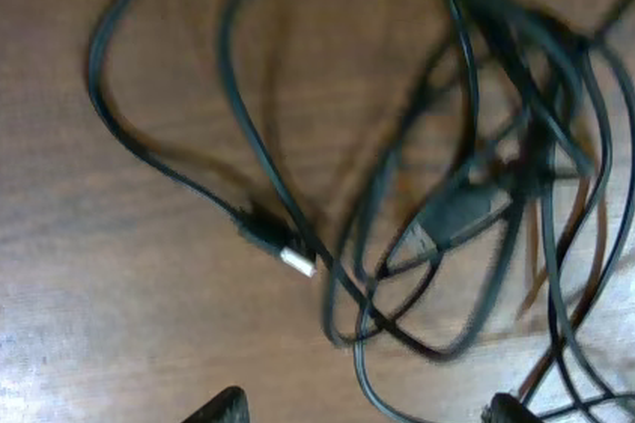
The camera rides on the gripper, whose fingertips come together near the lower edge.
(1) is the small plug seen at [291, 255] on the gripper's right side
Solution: No.
